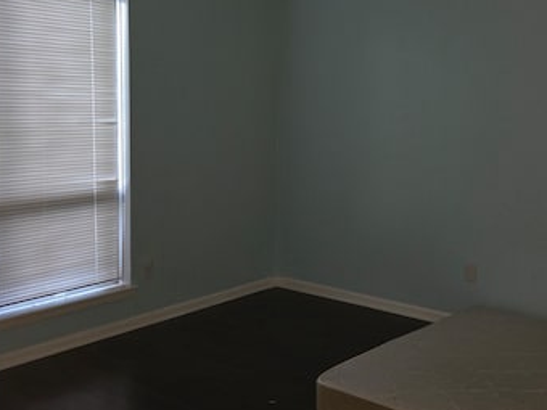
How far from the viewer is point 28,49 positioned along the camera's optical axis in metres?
3.97

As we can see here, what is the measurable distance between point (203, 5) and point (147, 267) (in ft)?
5.96

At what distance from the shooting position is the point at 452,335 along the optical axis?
381 centimetres

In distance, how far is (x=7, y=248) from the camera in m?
4.11

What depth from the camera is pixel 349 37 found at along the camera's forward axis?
4892mm

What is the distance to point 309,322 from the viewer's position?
471 cm

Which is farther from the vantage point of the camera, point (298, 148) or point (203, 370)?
point (298, 148)

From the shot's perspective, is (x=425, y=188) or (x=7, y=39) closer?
(x=7, y=39)

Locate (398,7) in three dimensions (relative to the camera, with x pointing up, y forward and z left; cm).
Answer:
(136, 456, -85)

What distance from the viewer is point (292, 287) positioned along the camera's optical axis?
5.50m

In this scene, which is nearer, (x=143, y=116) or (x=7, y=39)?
(x=7, y=39)

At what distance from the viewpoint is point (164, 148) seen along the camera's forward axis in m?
4.72

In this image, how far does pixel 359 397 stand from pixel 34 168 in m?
2.26

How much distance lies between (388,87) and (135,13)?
1.73 m

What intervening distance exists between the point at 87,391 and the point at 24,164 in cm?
129

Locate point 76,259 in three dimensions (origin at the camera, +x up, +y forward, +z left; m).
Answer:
(-0.32, 4.46, 1.18)

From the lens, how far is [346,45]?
4.92m

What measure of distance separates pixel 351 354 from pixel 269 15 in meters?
2.63

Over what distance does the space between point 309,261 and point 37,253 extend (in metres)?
1.99

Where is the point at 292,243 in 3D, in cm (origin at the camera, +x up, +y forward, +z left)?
(-30, 549, -15)

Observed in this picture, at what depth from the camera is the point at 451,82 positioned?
14.3 feet
